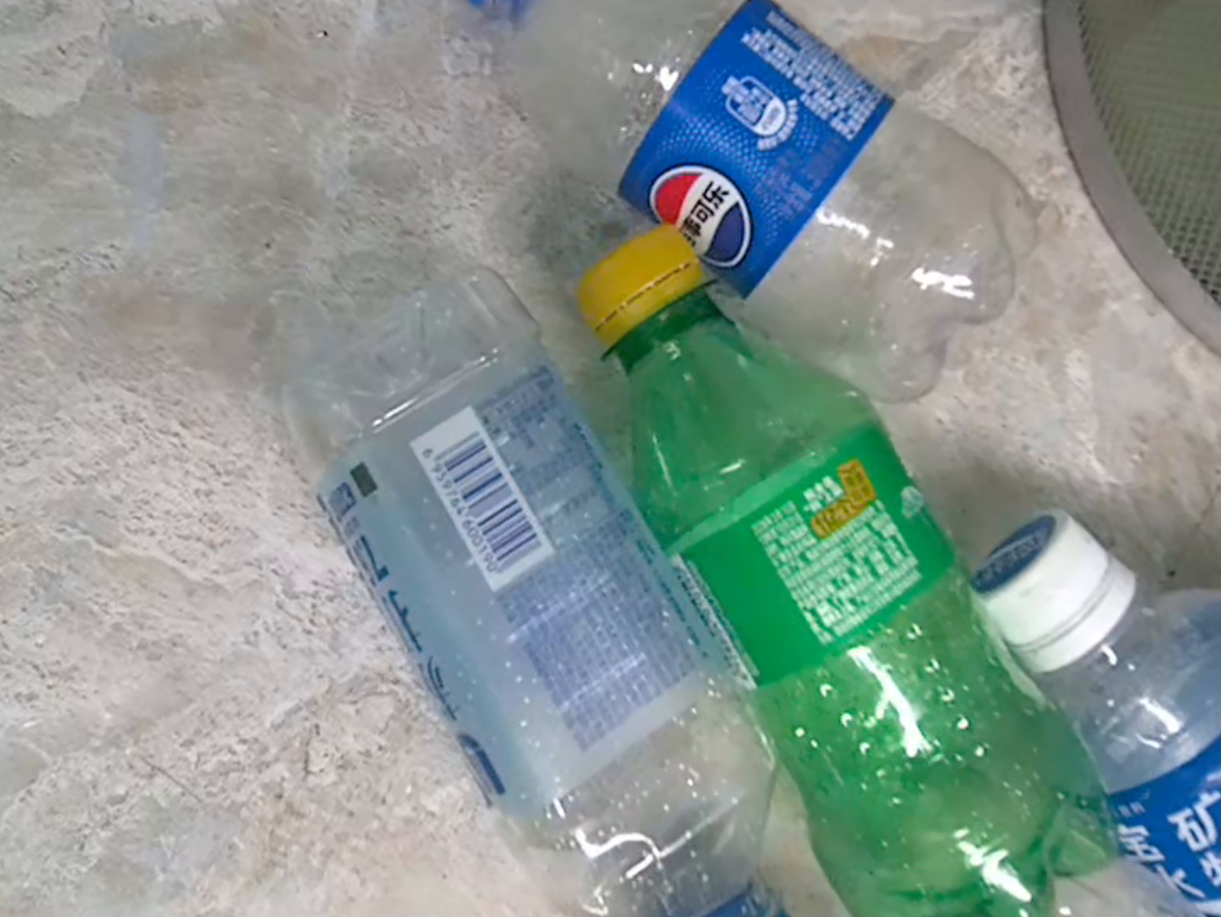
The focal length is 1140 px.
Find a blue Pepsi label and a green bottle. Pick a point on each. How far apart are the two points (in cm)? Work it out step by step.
Blue Pepsi label: pixel (765, 126), depth ≈ 25.8 cm
Green bottle: pixel (956, 811), depth ≈ 23.0 cm
Difference in the image plane ≈ 13.8 cm
Depth difference = 25.8 - 23.0 = 2.8 cm
Distance = √(difference in the image plane² + depth difference²) = √(13.8² + 2.8²) = 14.1 cm
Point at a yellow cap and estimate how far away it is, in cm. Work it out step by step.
Position in the image: (651, 268)
Edge pixels: (583, 318), (690, 247)
Span in pixels = √((690 - 583)² + (318 - 247)²) = 128 px
Real span ≈ 2.9 cm
Depth = focal length · real span / span in pixels = 1140 · 2.9 / 128 = 25.8 cm
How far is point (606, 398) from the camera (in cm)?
29.7
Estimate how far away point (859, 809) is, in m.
0.24
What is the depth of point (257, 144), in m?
0.30
